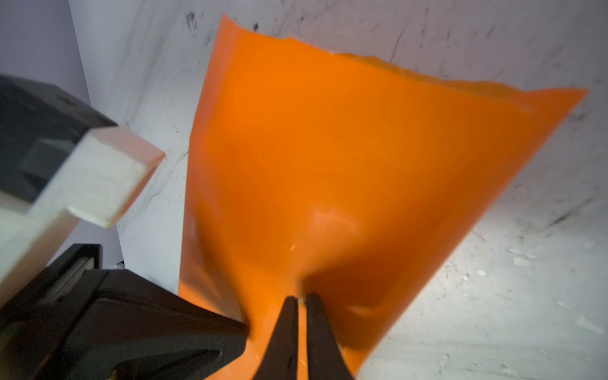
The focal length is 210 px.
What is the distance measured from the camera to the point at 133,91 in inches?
13.02

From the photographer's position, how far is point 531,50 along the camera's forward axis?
0.098 metres

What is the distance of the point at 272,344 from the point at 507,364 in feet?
0.494

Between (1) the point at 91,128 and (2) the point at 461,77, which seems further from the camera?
(2) the point at 461,77

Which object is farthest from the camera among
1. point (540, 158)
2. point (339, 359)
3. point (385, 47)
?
point (385, 47)

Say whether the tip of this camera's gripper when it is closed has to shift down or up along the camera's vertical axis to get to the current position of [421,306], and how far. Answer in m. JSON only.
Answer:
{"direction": "down", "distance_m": 0.027}

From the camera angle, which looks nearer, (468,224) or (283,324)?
(283,324)

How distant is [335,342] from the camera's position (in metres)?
0.067

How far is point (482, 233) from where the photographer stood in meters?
0.120

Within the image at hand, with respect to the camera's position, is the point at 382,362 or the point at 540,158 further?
the point at 382,362

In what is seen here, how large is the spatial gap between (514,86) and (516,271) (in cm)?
9.0

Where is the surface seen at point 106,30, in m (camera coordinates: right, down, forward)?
(-0.317, -0.234, 0.350)

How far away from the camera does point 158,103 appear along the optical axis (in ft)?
0.961

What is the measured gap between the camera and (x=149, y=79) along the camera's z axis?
29.8cm

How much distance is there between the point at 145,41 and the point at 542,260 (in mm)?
432

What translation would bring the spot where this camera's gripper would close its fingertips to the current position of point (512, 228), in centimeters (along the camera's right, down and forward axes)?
(11.3, -2.8, 1.9)

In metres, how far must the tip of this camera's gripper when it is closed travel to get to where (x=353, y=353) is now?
0.070

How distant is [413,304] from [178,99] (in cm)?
31.2

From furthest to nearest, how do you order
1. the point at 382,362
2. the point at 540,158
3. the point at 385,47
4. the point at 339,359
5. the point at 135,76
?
the point at 135,76
the point at 382,362
the point at 385,47
the point at 540,158
the point at 339,359

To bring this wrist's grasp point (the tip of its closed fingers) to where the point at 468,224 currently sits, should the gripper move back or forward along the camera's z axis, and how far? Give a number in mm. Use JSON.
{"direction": "forward", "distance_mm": 29}

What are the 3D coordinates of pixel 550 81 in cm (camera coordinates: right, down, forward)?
(11.4, -4.3, 9.7)

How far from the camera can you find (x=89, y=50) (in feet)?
1.343

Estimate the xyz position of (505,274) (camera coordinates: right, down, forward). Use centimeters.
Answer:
(11.3, 4.7, 11.8)

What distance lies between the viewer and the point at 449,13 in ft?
0.368

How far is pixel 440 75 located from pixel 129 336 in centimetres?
19.1

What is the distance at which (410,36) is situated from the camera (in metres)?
0.123
